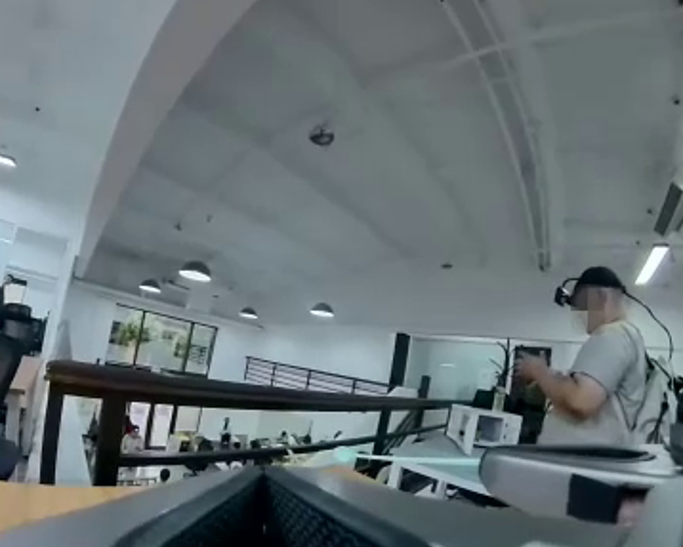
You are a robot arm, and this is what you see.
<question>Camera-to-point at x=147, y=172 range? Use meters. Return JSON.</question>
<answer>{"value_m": 3.75}</answer>
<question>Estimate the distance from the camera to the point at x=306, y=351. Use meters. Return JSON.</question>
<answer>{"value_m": 7.06}</answer>
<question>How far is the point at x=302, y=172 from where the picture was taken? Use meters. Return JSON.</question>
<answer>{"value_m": 3.91}</answer>
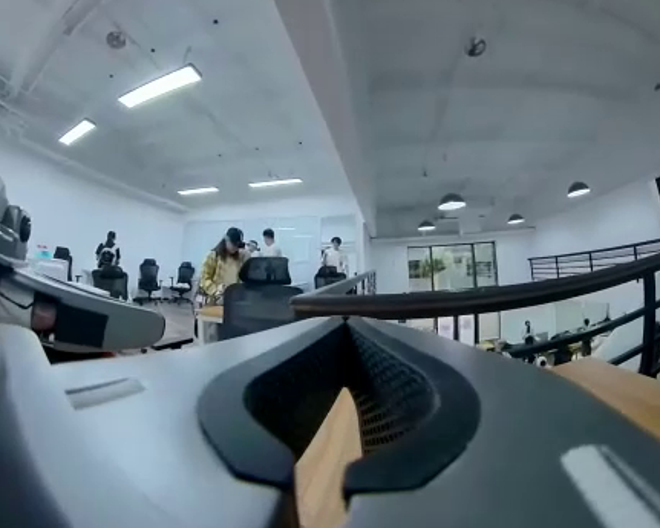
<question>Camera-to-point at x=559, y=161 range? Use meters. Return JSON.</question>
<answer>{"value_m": 3.88}</answer>
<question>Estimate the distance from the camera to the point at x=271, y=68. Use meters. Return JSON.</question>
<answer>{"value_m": 2.39}</answer>
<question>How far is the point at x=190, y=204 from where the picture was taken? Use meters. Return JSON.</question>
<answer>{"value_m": 6.55}</answer>
